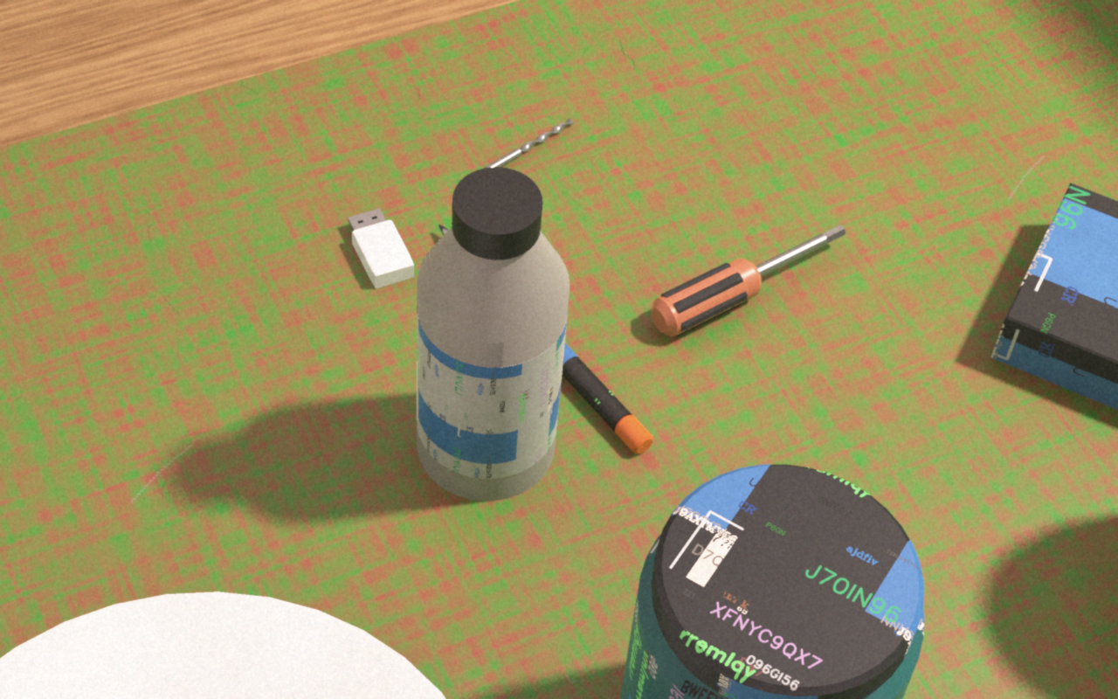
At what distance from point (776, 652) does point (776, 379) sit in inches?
9.06

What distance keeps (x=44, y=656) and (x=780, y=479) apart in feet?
0.86

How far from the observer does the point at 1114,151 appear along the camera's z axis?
35.67 inches

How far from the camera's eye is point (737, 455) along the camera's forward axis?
79.4cm

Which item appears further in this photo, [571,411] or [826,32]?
[826,32]

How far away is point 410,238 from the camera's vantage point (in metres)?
0.85

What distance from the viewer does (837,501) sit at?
636 millimetres

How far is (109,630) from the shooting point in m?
0.71

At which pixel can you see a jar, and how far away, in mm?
[776, 594], 614 mm

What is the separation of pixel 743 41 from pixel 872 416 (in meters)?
0.21

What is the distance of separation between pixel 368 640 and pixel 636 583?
0.10 m

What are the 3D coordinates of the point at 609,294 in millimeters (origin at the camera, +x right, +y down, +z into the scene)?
(21, -22, 840)

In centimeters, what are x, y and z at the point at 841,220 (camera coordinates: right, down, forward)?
(12.0, -5.5, 87.2)

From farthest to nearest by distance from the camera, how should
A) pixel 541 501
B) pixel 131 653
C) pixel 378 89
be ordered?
1. pixel 378 89
2. pixel 541 501
3. pixel 131 653

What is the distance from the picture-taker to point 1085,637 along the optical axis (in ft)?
2.47

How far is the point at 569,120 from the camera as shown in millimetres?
896

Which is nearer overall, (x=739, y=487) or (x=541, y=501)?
(x=739, y=487)

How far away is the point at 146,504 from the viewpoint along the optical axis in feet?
2.51
